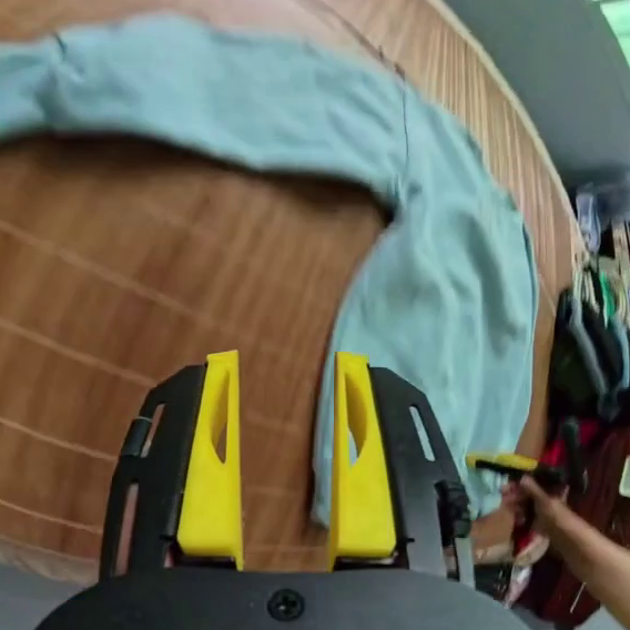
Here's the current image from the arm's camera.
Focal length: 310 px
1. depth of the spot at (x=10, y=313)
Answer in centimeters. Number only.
17.0
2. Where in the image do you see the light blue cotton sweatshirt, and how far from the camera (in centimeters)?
(x=425, y=263), 44.0 centimetres
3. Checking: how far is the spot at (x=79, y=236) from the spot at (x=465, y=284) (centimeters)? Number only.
52.9
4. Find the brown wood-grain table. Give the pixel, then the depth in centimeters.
(x=26, y=296), 17.9 centimetres
